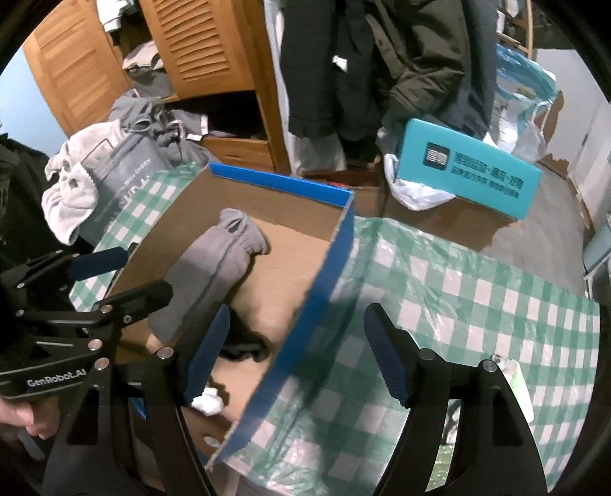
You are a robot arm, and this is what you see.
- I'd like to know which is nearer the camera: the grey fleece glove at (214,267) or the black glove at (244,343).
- the black glove
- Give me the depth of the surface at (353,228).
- 0.277 m
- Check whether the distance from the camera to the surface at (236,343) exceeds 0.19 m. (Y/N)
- Y
